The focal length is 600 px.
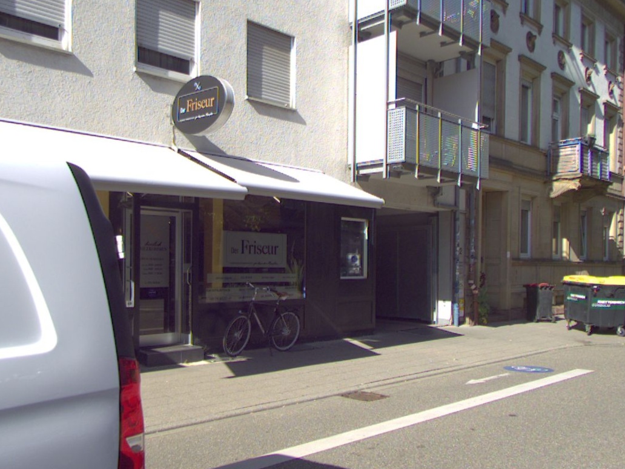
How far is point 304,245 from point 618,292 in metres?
8.12

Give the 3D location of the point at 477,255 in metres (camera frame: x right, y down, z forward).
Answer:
(4.13, 0.53, 16.10)

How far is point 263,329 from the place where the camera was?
1000cm

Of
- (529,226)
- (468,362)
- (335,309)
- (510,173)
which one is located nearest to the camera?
(468,362)

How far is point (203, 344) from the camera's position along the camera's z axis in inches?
372

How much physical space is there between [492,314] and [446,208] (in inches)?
128

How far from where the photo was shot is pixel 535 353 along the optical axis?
1185cm

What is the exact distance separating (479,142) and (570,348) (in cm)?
446

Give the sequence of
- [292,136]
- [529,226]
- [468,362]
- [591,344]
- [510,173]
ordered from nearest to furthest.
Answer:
1. [468,362]
2. [292,136]
3. [591,344]
4. [510,173]
5. [529,226]

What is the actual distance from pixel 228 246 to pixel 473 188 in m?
6.61

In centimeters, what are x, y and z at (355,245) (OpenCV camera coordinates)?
(87, 23, 1279)

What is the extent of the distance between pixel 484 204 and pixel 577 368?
27.7 ft

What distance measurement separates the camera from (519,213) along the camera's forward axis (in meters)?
18.1

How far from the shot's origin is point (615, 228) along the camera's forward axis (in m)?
24.4

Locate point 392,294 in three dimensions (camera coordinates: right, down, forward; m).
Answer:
(2.12, 1.57, 16.59)

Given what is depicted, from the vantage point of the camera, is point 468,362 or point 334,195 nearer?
point 334,195

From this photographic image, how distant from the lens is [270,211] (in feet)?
40.0

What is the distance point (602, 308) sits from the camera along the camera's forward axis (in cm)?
1529

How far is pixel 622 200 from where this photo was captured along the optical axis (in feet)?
80.7

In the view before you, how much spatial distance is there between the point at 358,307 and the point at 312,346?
79.7 inches

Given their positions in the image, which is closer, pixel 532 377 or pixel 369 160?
pixel 532 377

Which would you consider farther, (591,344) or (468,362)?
(591,344)

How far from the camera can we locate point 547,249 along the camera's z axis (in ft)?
64.0
